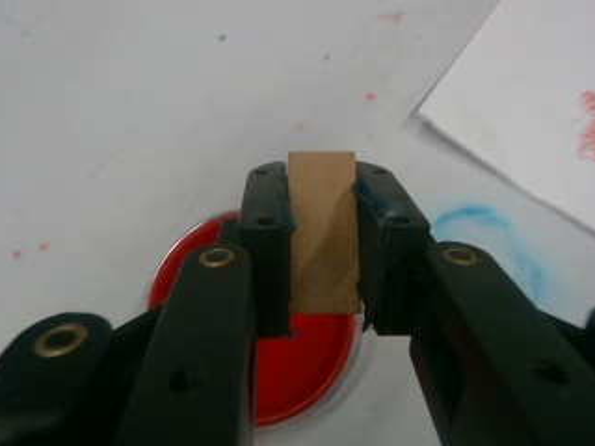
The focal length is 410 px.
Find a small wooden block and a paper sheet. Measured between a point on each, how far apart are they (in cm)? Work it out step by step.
Small wooden block: at (320, 171), depth ≈ 9.9 cm
Paper sheet: at (560, 97), depth ≈ 17.3 cm
Difference in the image plane ≈ 11.6 cm
Depth difference = 17.3 - 9.9 = 7.4 cm
Straight-line distance = sqrt(difference in the image plane^2 + depth difference^2) = sqrt(11.6^2 + 7.4^2) = 13.8 cm
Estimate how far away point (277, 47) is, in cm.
18.9
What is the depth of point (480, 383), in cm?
5.6
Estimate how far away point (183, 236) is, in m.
0.154
